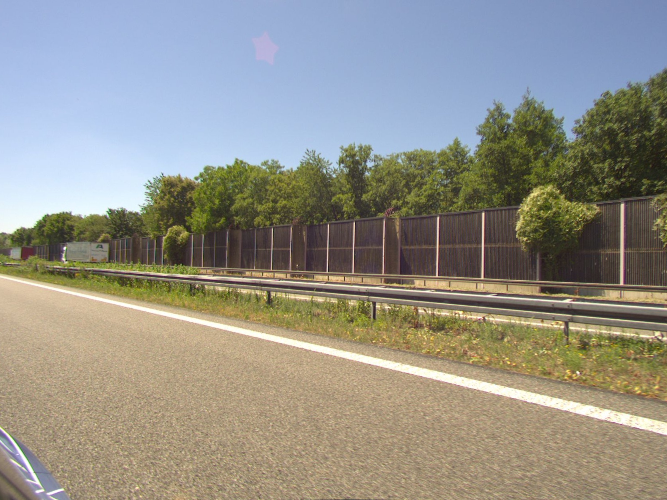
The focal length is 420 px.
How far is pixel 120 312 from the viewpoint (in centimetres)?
1138

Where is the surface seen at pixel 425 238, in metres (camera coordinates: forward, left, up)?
(32.52, -7.30, 0.87)

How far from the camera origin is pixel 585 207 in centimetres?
2391

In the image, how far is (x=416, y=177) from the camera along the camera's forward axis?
36.9m

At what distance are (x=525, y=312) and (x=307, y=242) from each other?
37.0 m

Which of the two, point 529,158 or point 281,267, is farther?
point 281,267

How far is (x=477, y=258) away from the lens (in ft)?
93.8

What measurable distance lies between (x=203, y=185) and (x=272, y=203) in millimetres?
14758

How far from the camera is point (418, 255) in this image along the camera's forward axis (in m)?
32.9

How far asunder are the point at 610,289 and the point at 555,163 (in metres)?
10.3

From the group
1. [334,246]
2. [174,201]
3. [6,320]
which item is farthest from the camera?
[174,201]

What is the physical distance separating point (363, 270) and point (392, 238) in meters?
3.69

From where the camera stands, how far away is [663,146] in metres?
23.0

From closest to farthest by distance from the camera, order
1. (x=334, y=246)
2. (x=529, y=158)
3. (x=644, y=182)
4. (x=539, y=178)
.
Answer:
(x=644, y=182)
(x=539, y=178)
(x=529, y=158)
(x=334, y=246)

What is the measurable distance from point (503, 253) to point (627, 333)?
2139cm

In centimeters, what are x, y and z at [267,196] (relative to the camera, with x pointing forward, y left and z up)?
(4845, 756, 602)

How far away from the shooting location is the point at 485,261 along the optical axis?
91.8 feet

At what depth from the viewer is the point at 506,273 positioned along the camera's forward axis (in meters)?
26.7

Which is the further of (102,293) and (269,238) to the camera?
(269,238)

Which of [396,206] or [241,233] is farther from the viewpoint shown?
[241,233]

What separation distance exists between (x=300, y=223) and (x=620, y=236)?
32652mm

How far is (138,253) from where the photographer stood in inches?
2971

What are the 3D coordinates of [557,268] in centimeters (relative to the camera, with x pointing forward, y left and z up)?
(2511, -1385, -108)
